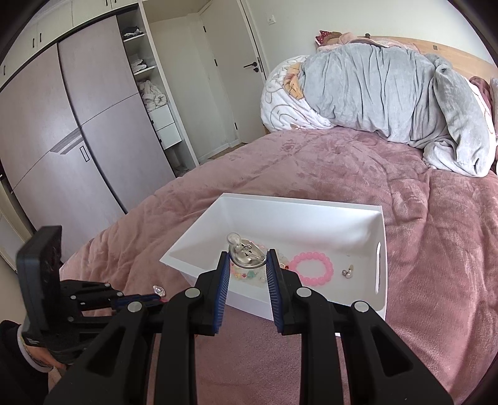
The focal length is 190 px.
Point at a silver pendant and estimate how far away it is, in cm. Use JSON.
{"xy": [244, 254], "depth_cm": 13.9}
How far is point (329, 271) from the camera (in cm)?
28.3
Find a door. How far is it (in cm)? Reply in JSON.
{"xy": [230, 72], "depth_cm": 184.4}
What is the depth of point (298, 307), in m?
0.071
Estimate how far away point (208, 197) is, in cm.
51.8
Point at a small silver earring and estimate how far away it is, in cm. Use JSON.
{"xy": [347, 273], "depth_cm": 26.7}
